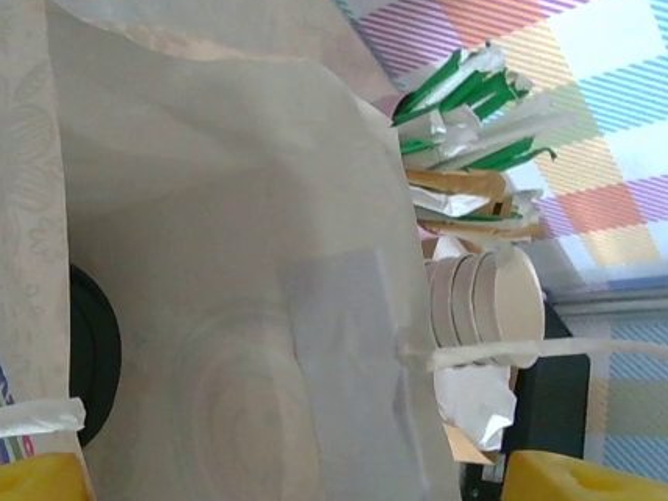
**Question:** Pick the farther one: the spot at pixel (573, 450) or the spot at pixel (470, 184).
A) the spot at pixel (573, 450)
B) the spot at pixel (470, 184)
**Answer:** A) the spot at pixel (573, 450)

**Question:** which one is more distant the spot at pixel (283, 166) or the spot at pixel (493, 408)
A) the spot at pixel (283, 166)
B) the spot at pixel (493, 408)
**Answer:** B) the spot at pixel (493, 408)

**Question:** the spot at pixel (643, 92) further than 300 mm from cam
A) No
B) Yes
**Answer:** B) Yes

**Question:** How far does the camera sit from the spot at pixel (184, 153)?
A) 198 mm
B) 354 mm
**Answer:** A) 198 mm

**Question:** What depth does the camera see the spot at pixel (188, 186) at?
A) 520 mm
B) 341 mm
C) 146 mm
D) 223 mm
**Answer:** D) 223 mm

